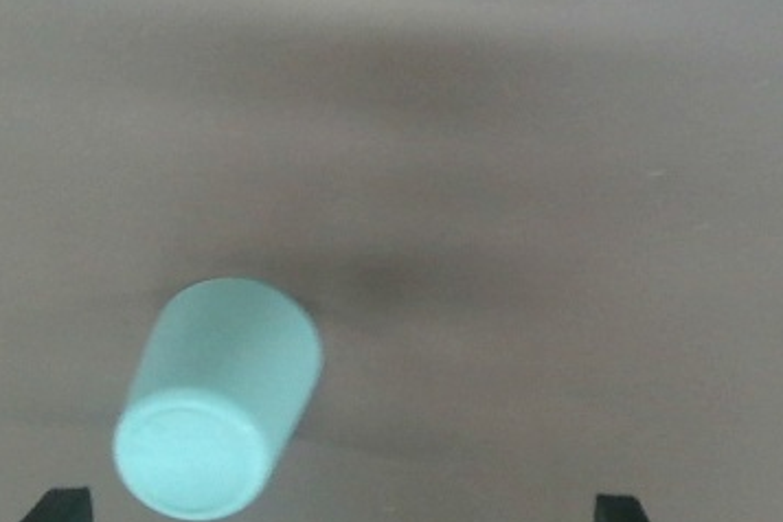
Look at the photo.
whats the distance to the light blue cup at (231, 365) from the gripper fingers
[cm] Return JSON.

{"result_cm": 15.8}

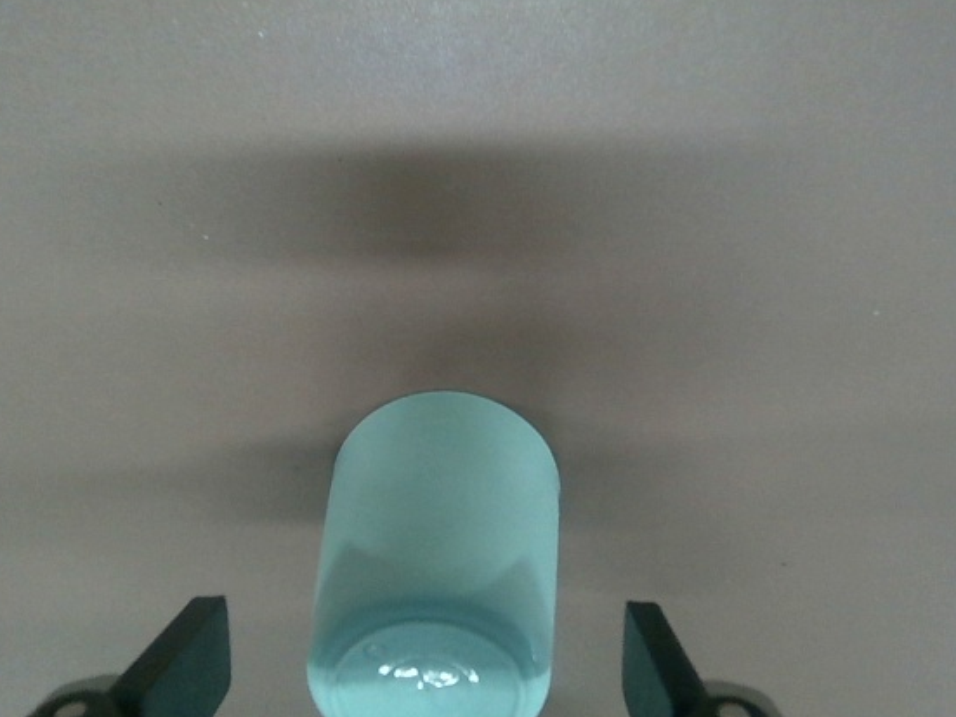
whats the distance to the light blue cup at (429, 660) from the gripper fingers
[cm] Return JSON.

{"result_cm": 2.1}

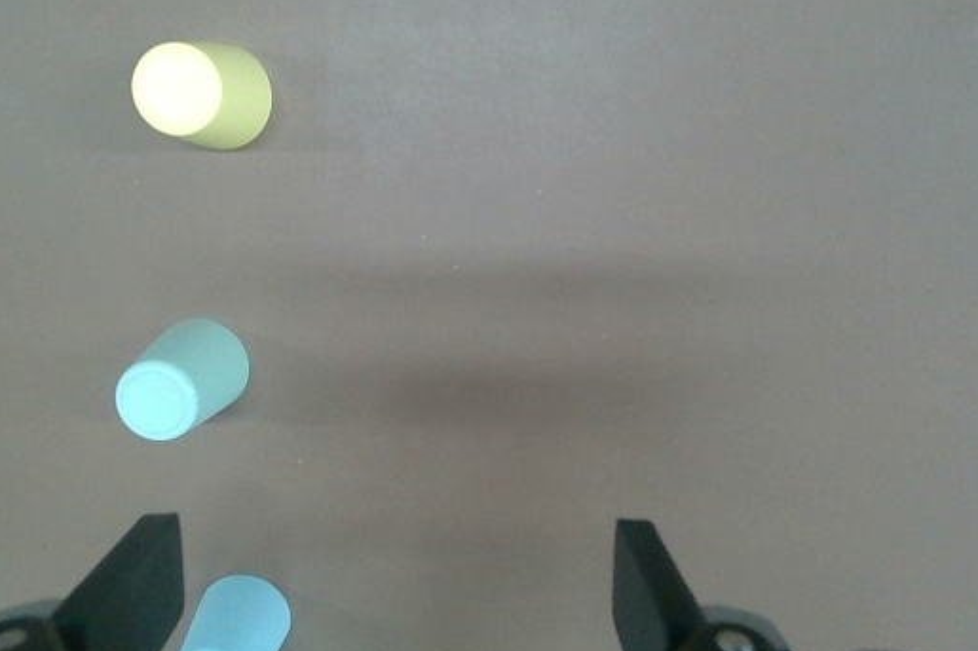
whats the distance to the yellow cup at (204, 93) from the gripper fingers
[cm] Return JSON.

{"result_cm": 35.8}

